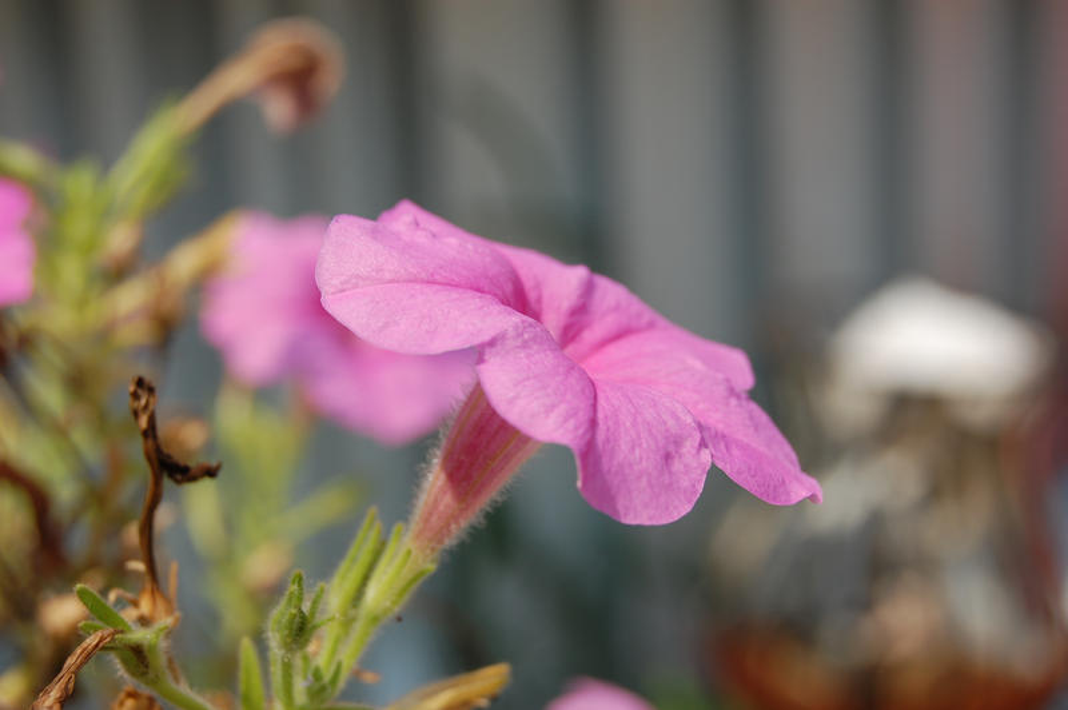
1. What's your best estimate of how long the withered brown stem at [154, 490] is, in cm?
Roughly 2.9 cm at its longest.
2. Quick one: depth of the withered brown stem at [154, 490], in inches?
I'd estimate 8.1 in.
